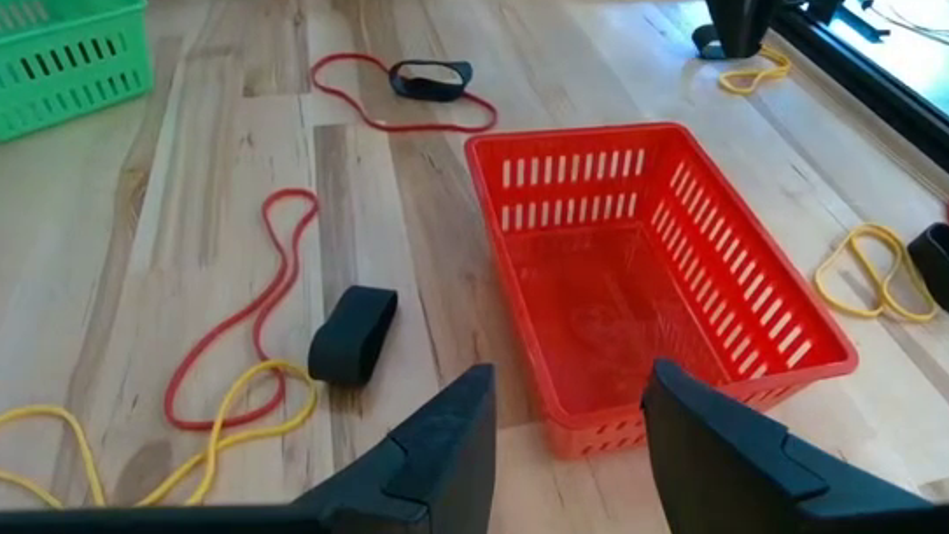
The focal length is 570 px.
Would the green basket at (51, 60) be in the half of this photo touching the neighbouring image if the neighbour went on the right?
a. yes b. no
b
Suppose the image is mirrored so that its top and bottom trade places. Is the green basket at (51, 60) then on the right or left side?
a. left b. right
a
